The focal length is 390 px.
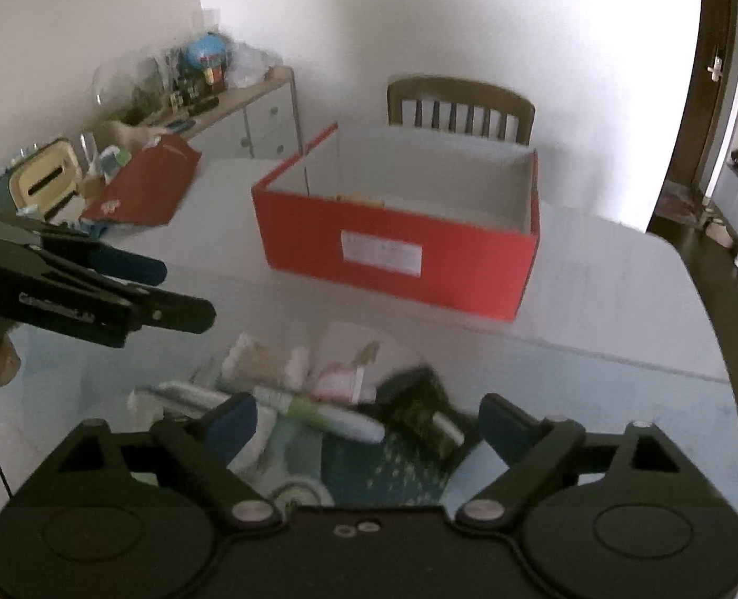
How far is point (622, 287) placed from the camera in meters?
0.406

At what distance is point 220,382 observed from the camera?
1.030 ft

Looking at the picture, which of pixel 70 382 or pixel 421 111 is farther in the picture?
pixel 421 111

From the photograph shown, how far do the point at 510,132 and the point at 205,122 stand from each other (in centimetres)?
86.1

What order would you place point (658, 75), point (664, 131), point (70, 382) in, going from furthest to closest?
point (664, 131) → point (658, 75) → point (70, 382)

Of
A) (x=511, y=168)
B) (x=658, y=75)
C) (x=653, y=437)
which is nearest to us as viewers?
(x=653, y=437)

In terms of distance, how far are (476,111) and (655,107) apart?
1.918 feet

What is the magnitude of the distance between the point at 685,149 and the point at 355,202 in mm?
3052

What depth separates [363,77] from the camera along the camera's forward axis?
1.122m

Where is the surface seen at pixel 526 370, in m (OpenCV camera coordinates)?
(0.144, 0.064, 0.334)

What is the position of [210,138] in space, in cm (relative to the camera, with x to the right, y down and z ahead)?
(-39.8, -40.8, 87.1)

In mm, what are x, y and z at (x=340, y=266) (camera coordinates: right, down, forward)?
(-29, -34, 405)

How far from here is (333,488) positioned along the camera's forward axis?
0.264m

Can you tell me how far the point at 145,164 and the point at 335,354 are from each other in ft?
1.720

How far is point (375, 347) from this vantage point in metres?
0.361

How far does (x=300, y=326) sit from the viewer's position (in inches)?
15.14

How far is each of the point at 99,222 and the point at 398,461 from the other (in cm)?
59.0

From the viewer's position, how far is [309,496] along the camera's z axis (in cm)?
24.6

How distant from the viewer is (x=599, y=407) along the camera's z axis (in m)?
0.298

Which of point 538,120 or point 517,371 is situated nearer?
point 517,371

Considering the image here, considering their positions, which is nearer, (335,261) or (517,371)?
(517,371)

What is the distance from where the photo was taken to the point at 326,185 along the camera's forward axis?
0.535 meters

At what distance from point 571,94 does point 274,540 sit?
1267mm
